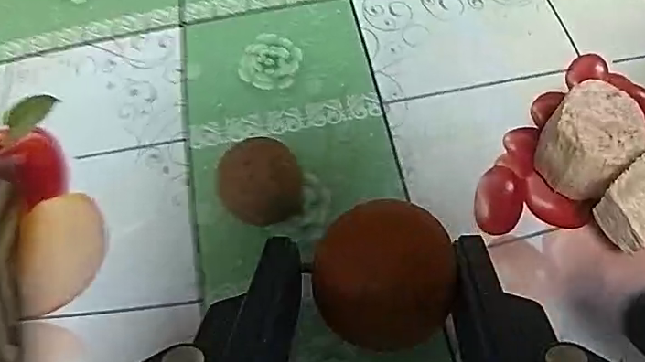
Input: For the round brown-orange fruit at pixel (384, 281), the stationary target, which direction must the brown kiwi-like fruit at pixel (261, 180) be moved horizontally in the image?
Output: Right
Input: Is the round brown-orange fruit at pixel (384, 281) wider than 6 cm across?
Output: Nope
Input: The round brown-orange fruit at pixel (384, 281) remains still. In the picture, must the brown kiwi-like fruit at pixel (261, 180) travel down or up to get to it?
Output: Down
